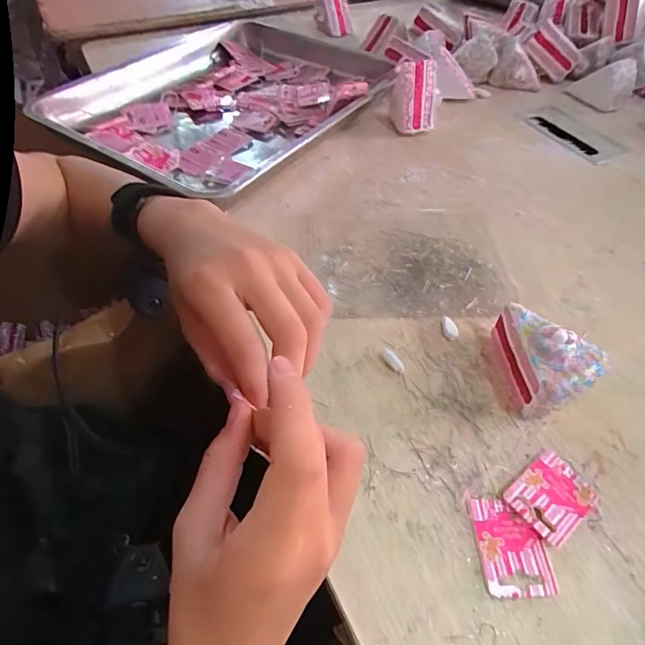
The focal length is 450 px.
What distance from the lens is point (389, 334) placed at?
15.96 inches

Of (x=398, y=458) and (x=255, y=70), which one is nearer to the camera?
(x=398, y=458)

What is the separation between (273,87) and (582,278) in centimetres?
52.3

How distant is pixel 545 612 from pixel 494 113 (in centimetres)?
66.3

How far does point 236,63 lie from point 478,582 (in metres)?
0.78

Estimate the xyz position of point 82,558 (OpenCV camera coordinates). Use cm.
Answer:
(-18.1, 17.8, 33.7)

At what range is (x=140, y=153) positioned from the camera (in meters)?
0.55

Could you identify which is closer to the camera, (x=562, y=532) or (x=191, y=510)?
(x=191, y=510)

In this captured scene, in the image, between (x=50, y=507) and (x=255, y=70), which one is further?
(x=255, y=70)

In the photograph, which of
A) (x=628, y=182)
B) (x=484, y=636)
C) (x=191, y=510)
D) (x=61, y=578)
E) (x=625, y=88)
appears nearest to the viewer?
(x=191, y=510)

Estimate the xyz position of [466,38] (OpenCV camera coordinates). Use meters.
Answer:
(0.242, -0.477, 0.752)

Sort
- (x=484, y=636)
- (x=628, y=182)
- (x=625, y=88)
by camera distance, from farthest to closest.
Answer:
(x=625, y=88)
(x=628, y=182)
(x=484, y=636)

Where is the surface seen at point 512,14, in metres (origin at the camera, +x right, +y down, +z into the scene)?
(0.377, -0.610, 0.886)

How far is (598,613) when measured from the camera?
0.903 ft

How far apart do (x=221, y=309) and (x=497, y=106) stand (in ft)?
2.21

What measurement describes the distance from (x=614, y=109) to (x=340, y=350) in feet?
2.08

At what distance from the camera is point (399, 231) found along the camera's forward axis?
49.7 centimetres

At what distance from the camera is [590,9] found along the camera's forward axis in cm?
78.5

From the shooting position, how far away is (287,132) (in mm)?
631

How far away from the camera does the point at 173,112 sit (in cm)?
66.5

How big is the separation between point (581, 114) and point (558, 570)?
26.74 inches

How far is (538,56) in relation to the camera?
0.73 meters

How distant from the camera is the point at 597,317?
43.0 cm
